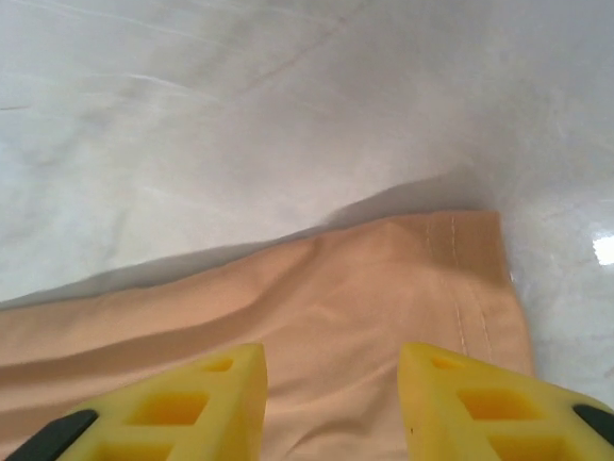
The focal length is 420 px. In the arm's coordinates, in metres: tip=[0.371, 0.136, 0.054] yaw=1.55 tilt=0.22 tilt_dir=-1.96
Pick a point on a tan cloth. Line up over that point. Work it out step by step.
Tan cloth: at (334, 300)
Going straight down, the gripper lands at: (354, 278)
Gap right in the image ≈ -0.006 m
Gap up in the image ≈ -0.008 m
Image right, in the arm's axes = (cos(yaw), sin(yaw)) = (cos(1.55), sin(1.55)) = (0.021, 1.000)
Image up, in the arm's axes = (-sin(yaw), cos(yaw)) = (-1.000, 0.021)
Move = gap right × image right + gap up × image up = -0.006 × (0.021, 1.000) + (-0.008) × (-1.000, 0.021) = (0.008, -0.006) m
Target = tip + move = (0.371, 0.136) + (0.008, -0.006) = (0.379, 0.130) m
Length of the move = √(0.008² + (-0.006)²) = 0.010 m
Lined up to begin with (within 0.02 m)? 0.010 < 0.02, so yes
